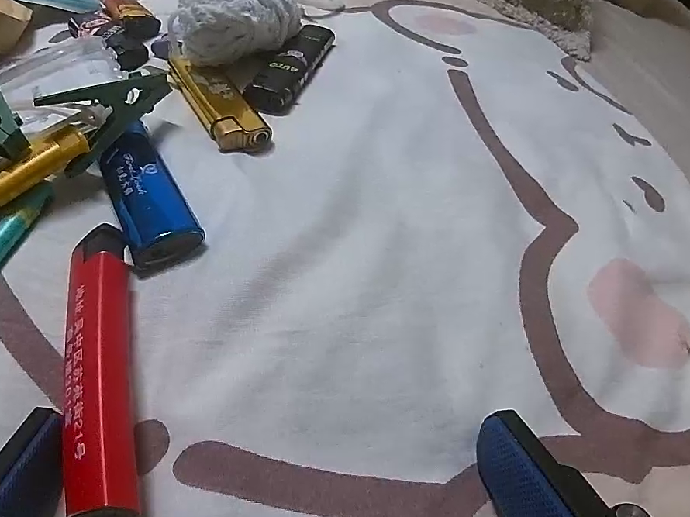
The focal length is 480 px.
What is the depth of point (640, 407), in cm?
10.3
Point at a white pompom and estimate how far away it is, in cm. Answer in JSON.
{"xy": [228, 18], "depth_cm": 17.6}
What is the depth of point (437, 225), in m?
0.149
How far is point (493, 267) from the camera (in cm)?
13.8
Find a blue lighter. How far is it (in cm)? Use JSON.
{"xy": [159, 224], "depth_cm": 13.4}
